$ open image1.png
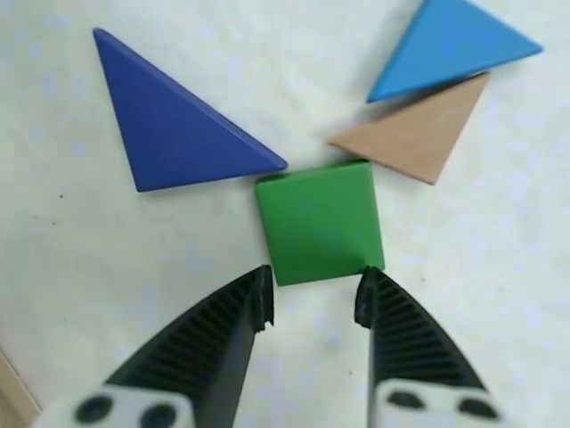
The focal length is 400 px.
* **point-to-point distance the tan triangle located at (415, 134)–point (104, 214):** 0.104 meters
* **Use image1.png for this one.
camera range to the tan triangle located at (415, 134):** 0.112 meters
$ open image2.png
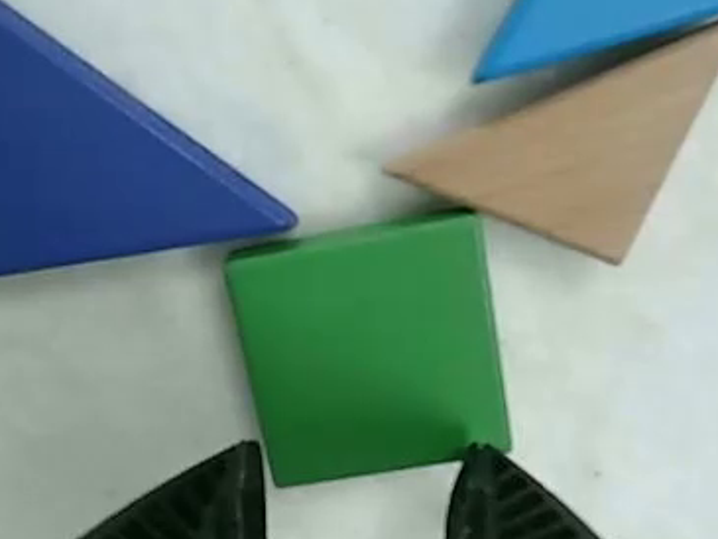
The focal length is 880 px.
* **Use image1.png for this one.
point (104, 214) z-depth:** 0.136 meters
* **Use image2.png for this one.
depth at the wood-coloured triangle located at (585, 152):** 0.115 meters
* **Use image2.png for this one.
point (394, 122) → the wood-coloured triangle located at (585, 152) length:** 0.026 meters
